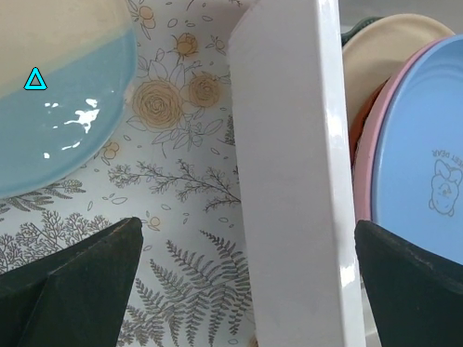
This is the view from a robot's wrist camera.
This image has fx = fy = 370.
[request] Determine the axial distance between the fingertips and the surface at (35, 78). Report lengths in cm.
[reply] 13.3 centimeters.
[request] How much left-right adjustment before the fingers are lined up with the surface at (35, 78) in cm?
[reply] Left: 14.9 centimeters.
